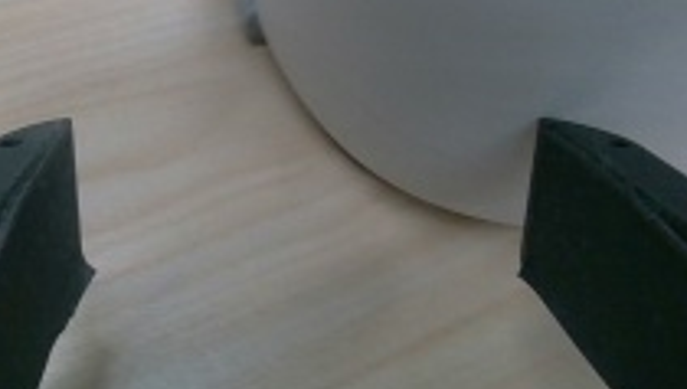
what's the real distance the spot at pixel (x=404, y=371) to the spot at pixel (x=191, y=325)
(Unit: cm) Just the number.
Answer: 3.9
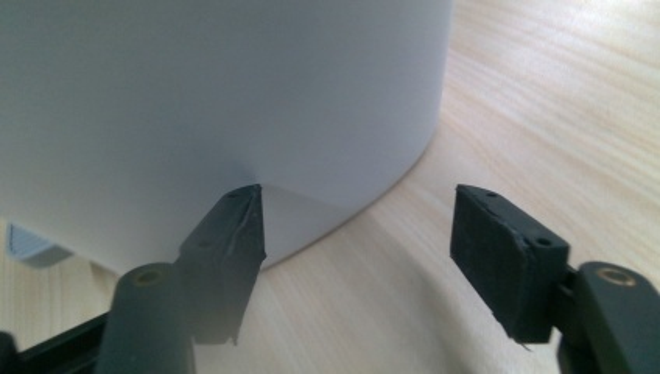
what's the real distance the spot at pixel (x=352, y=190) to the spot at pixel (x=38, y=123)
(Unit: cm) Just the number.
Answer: 10.7
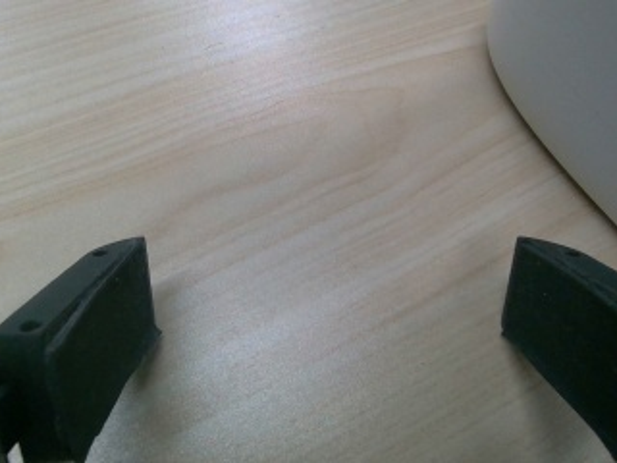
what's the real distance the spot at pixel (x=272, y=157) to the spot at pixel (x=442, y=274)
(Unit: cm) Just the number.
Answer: 6.1
